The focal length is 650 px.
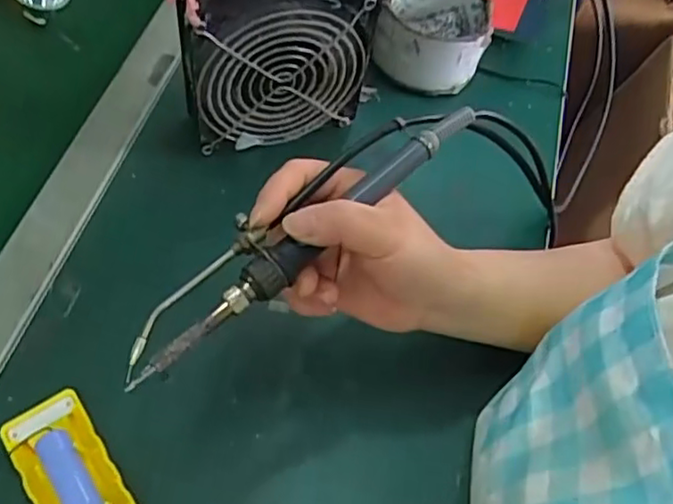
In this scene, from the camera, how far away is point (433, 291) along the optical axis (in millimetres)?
330

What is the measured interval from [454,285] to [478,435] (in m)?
0.083

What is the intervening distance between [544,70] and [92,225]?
39.6cm

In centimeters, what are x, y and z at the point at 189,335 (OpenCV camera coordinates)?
(-6.5, 3.7, 28.3)

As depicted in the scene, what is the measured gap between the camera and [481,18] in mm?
524

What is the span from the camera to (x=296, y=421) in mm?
374

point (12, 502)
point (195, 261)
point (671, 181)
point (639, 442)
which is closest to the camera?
point (639, 442)

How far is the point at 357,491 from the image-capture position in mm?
360

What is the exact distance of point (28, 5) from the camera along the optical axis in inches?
19.82

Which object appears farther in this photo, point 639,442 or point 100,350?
point 100,350

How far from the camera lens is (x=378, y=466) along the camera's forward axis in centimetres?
36.7

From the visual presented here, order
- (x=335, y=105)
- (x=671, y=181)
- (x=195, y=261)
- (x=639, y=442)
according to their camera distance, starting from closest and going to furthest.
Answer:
(x=639, y=442), (x=671, y=181), (x=195, y=261), (x=335, y=105)

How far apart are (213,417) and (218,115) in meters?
0.201

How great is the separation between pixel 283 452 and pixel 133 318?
12.8 centimetres

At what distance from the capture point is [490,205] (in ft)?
1.604

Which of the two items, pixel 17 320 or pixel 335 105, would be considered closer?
pixel 17 320

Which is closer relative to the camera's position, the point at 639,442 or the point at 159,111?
the point at 639,442

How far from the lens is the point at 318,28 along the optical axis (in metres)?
0.410

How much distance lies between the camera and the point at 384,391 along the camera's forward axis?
39.1 cm

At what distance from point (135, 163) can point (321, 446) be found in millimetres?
233

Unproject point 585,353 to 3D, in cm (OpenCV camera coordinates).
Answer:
(10.3, 4.2, 28.1)

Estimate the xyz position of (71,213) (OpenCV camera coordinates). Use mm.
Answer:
(-178, -26, 422)

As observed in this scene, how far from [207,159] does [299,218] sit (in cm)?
19.7
